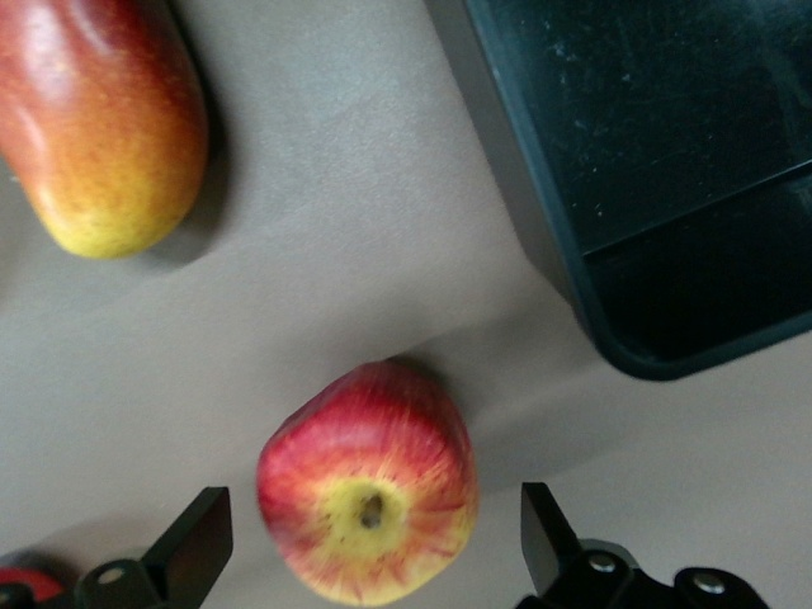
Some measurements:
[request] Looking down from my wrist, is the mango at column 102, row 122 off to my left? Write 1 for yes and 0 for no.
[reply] 1
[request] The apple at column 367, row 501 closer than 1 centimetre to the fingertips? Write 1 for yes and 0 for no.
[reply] 0
